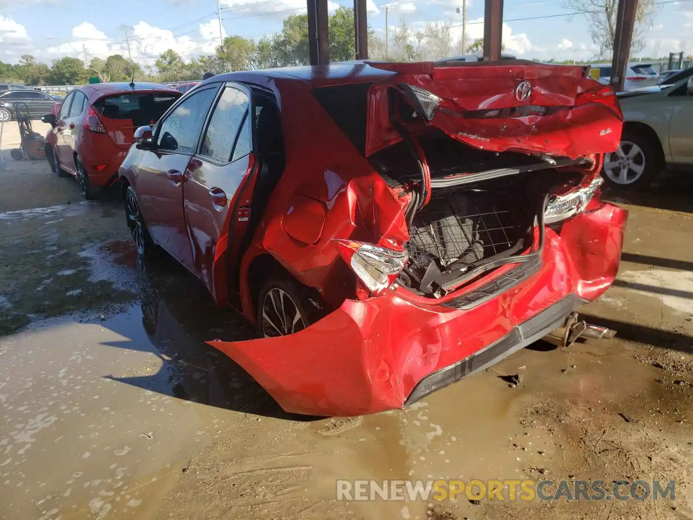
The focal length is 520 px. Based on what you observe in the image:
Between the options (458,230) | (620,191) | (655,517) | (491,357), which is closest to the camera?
(655,517)

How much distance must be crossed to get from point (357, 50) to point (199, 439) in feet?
27.6

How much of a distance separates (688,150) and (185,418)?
6.72m

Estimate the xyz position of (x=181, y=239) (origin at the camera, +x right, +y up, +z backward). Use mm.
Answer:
(-1192, 149, -3758)

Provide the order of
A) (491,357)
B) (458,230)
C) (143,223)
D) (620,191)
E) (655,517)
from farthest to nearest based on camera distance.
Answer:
(620,191)
(143,223)
(458,230)
(491,357)
(655,517)

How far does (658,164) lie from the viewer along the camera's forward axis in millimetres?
6883

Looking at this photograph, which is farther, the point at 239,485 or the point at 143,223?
the point at 143,223

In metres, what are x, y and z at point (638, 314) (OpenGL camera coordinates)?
(2.12, -0.40, -3.77)

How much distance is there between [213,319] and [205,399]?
102 centimetres

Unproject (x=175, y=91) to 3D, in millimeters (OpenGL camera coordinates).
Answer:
(-2528, 2490, -7688)

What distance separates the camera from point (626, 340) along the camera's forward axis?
3.43m

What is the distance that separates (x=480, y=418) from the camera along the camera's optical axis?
269cm

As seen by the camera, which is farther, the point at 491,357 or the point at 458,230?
the point at 458,230

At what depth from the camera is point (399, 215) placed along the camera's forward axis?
2.10m

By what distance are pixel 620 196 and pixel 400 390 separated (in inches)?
239

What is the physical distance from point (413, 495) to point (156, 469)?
3.93 feet

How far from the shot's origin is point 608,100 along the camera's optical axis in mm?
2572

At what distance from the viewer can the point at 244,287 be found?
117 inches

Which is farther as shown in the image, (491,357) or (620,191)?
(620,191)

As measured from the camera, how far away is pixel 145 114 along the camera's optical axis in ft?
24.9

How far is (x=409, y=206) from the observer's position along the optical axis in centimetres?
216

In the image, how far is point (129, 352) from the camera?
3.52m

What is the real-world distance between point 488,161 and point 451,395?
4.20 feet
